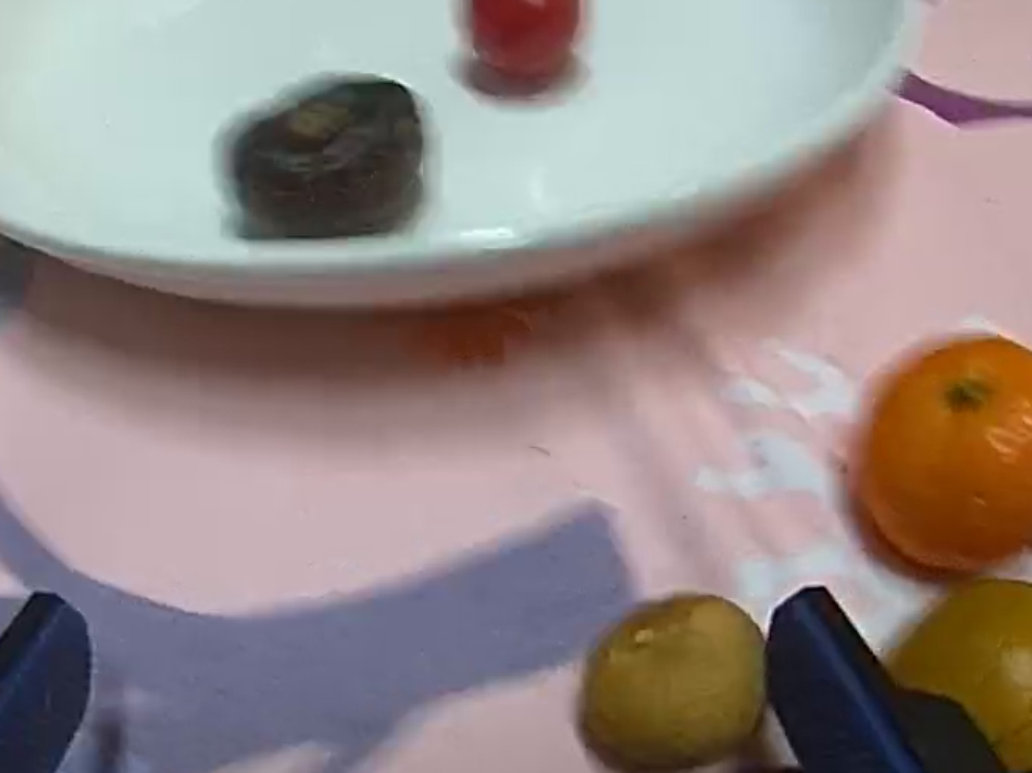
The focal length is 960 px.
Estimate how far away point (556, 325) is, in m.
0.179
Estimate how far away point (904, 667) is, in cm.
10.6
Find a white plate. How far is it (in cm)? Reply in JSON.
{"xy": [80, 85], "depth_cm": 24.4}
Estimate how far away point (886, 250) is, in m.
0.186
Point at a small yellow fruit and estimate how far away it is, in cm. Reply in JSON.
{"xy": [670, 691], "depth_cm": 11.3}
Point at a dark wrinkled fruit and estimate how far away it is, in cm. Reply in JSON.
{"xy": [331, 163], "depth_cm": 17.4}
